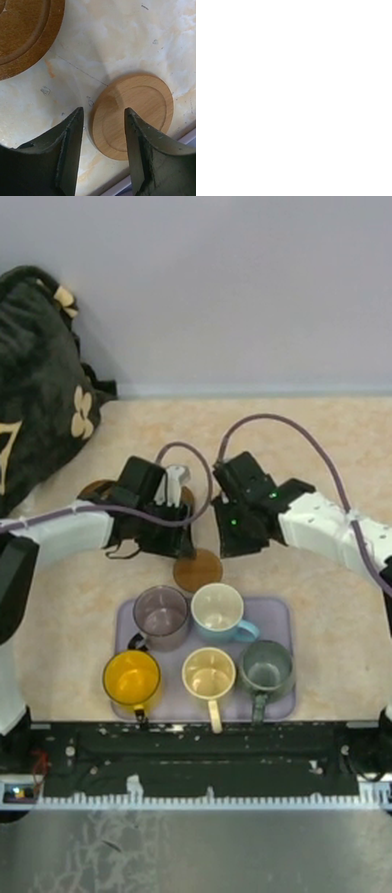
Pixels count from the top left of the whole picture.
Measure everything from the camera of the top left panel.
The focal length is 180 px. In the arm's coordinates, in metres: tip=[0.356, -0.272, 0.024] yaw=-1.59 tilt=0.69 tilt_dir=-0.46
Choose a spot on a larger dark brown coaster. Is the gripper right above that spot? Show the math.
Larger dark brown coaster: pixel (1, 21)
Where the gripper would land: (102, 110)
Gap right in the picture ≈ -0.067 m
Gap up in the picture ≈ 0.070 m
Picture right, in the arm's axes = (cos(yaw), sin(yaw)) = (cos(-1.59), sin(-1.59)) = (-0.019, -1.000)
Picture up, in the arm's axes = (-sin(yaw), cos(yaw)) = (1.000, -0.019)
Move = gap right · picture right + gap up · picture up = -0.067 · (-0.019, -1.000) + 0.070 · (1.000, -0.019) = (0.071, 0.066) m
Goal = tip + move = (0.356, -0.272) + (0.071, 0.066) = (0.427, -0.206) m
Distance to move = √(0.071² + 0.066²) = 0.097 m
Lined up (within 0.02 m)? 0.097 ≥ 0.02, so no
